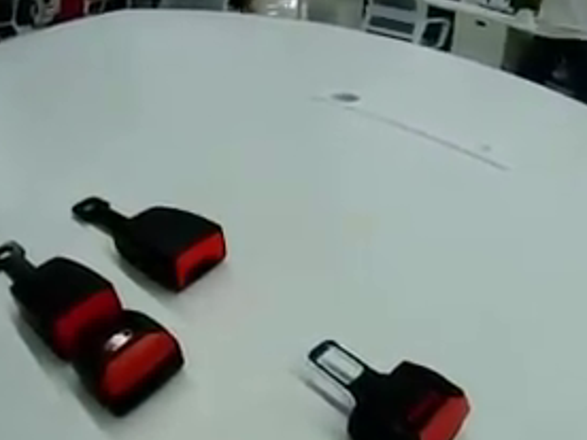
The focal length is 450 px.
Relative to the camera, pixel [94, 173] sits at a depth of 44.5 centimetres.
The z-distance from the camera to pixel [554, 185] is 53.2 centimetres.
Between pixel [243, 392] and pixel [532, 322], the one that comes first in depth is pixel [243, 392].
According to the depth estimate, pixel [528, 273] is 35.0 centimetres from the camera.
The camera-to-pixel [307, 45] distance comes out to 96.3 centimetres.
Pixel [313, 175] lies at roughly 46.2 centimetres from the camera.
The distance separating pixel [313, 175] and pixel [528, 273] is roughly 22.9 centimetres.
